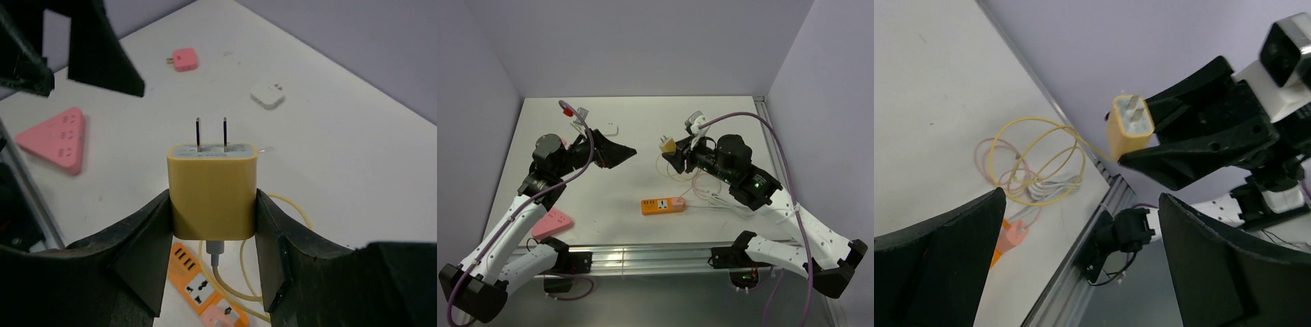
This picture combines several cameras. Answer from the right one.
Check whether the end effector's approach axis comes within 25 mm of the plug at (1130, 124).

No.

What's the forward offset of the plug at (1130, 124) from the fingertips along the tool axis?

That'd be 0.078 m.

